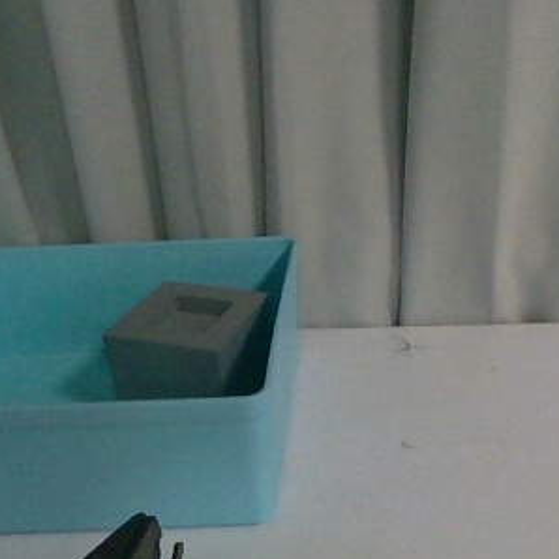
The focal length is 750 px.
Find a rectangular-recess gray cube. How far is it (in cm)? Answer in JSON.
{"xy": [177, 344], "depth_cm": 49.9}
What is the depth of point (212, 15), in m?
0.528
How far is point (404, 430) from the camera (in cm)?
56.0
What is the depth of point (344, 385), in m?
0.612
